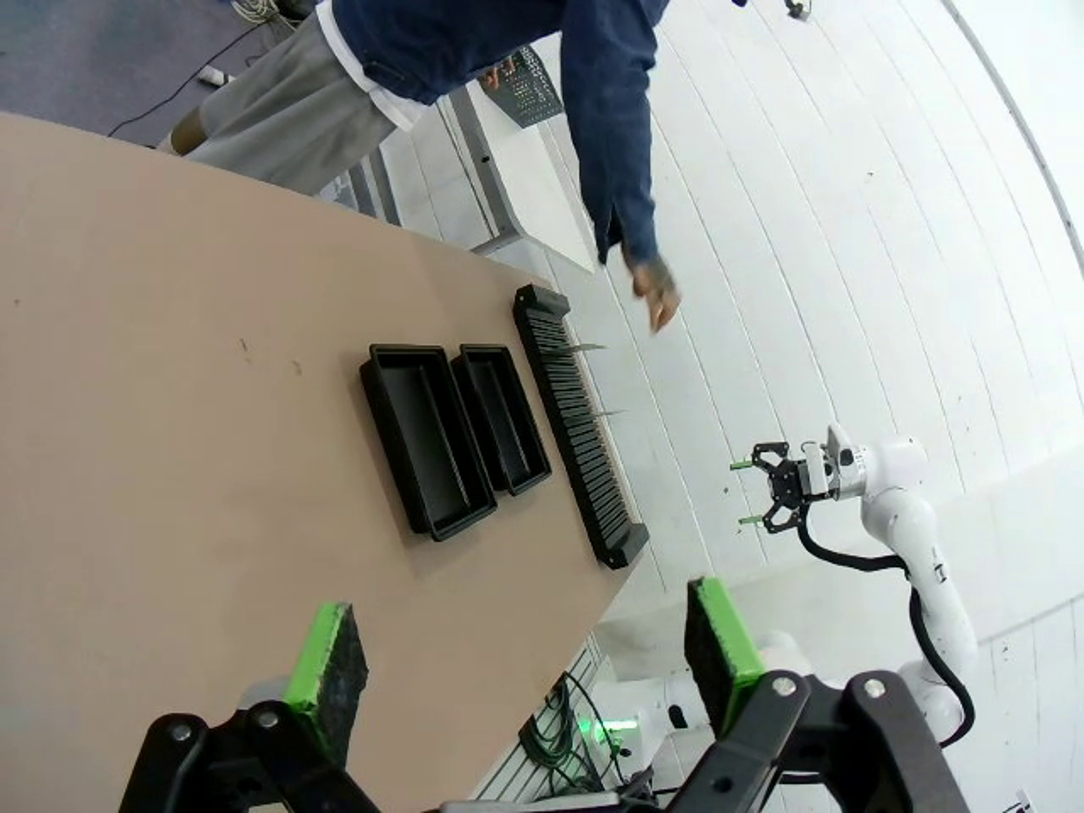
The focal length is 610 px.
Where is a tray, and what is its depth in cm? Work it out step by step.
Location: (424, 427)
Edges: (395, 346), (459, 530)
Size in the image = √((459 − 395)² + (530 − 346)²) = 195 px
Physical size ≈ 18.9 cm
Depth = focal length × physical size / size in the image = 610 × 18.9 / 195 = 59.1 cm
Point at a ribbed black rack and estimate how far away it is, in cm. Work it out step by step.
Location: (539, 309)
Edges: (532, 287), (628, 562)
Size in the image = √((628 − 532)² + (562 − 287)²) = 291 px
Physical size ≈ 47.4 cm
Depth = focal length × physical size / size in the image = 610 × 47.4 / 291 = 99.4 cm
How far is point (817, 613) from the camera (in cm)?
191.6
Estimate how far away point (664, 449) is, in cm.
213.0
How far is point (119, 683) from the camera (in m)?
0.251
